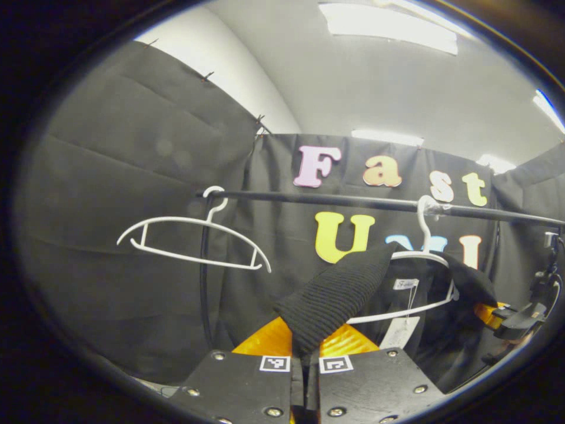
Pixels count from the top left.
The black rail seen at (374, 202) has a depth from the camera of 10.6 in.
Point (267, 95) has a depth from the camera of 73.1 in.
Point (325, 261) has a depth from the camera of 37.8 in.
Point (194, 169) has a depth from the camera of 33.5 in.
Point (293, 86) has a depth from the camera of 80.3 in.
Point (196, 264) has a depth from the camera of 33.7 in.
